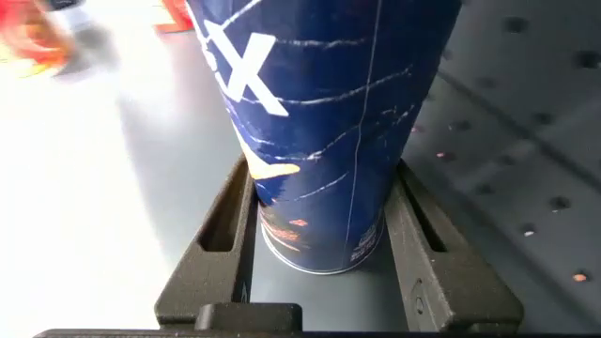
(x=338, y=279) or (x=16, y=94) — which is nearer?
(x=338, y=279)

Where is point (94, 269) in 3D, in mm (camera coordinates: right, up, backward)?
(-127, -63, -190)

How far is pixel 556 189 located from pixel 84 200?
280 mm

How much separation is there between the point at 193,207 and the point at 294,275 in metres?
0.085

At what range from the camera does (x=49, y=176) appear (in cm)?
23.8

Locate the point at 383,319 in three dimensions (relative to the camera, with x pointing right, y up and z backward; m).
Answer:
(0.044, -0.079, -0.159)

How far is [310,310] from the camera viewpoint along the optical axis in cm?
16.4

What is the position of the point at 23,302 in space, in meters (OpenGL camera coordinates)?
(-0.163, -0.080, -0.182)

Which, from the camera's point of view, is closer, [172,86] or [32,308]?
[32,308]

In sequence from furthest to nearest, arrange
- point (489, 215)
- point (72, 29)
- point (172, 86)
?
1. point (72, 29)
2. point (172, 86)
3. point (489, 215)

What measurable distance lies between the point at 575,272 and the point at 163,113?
294 millimetres

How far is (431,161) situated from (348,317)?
10.0 cm

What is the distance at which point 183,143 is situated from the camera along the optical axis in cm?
24.7

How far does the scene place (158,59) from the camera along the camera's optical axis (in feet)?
1.060

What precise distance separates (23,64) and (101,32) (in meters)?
0.110

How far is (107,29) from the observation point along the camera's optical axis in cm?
36.9

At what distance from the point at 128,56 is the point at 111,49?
0.031 m

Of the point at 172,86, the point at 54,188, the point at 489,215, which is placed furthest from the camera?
the point at 172,86

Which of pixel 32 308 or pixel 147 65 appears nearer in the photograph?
pixel 32 308

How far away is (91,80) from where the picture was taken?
311 millimetres

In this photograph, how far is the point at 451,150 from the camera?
169 millimetres

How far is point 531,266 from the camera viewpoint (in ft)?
0.499

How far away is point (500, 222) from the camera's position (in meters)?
0.160
